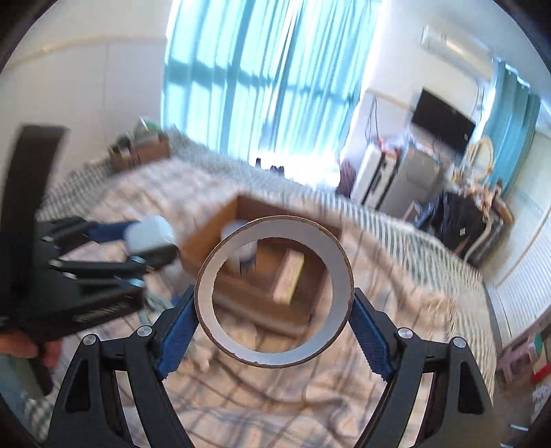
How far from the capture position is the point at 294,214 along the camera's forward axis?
39.5 centimetres

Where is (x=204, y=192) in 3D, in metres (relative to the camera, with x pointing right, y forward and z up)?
(-0.194, 0.554, 0.109)

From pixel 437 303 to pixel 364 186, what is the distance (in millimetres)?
1696

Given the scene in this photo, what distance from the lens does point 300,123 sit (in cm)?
218.3

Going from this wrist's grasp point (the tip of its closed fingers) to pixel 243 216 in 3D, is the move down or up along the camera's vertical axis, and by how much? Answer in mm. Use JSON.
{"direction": "up", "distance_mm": 69}

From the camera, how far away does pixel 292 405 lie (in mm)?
219

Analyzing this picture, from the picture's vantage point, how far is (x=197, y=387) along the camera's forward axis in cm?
22.8

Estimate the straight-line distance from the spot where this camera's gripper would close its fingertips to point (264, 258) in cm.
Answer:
30.4

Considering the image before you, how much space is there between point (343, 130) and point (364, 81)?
0.630m

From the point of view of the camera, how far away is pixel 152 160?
63.3 centimetres

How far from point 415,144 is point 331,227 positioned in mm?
1876

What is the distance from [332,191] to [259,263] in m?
1.535

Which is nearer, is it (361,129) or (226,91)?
(226,91)

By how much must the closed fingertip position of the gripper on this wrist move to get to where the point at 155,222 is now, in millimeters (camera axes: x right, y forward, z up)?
(-102, 30, 45)

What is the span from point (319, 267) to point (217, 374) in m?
0.284

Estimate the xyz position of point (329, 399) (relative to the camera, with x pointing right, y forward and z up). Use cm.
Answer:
(7.0, 20.8, -21.8)

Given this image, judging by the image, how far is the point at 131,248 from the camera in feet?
0.456

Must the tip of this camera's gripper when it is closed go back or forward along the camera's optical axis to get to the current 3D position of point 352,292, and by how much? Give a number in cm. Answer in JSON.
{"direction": "back", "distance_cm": 3.1}

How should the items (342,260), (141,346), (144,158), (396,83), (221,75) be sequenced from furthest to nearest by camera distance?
(396,83) > (221,75) > (144,158) > (342,260) > (141,346)

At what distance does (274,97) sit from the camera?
2016 mm

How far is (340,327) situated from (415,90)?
7.879 ft

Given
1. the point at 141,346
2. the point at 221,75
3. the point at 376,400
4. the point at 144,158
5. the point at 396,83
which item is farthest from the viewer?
the point at 396,83

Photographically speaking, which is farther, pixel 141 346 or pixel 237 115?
pixel 237 115

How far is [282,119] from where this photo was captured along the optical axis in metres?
2.215

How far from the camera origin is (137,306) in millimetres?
101

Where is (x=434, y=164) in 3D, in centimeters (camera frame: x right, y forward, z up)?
(147.4, 149.2, 62.4)
